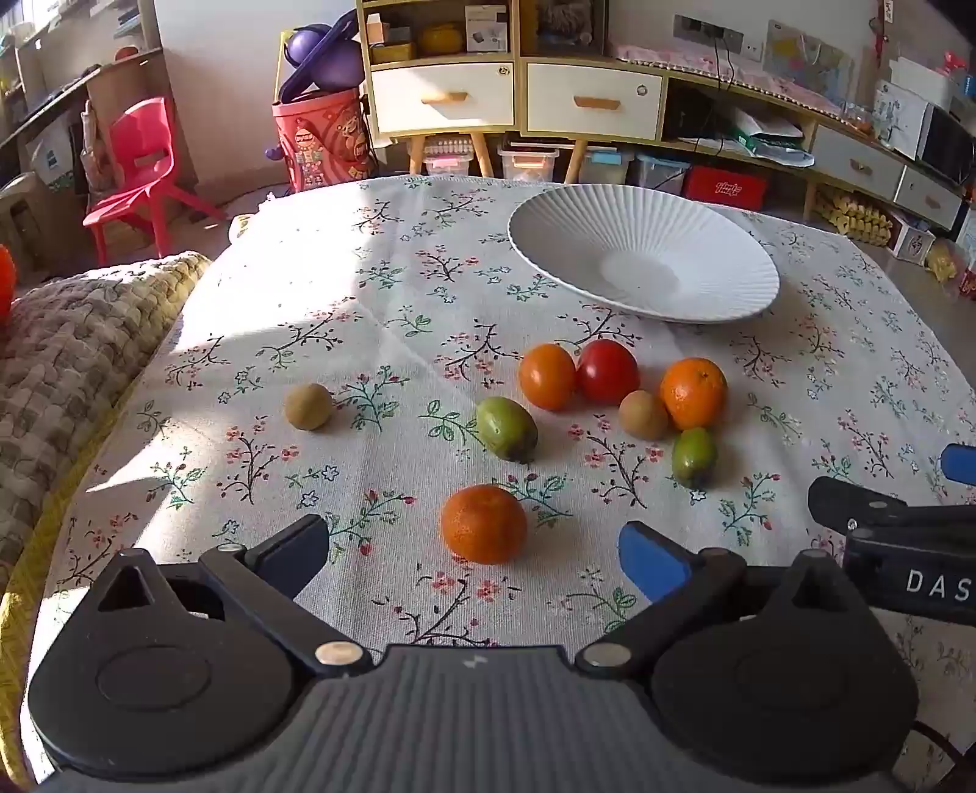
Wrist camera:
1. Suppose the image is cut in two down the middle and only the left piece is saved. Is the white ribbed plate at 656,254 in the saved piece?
no
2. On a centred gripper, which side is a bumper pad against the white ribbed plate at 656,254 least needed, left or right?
left
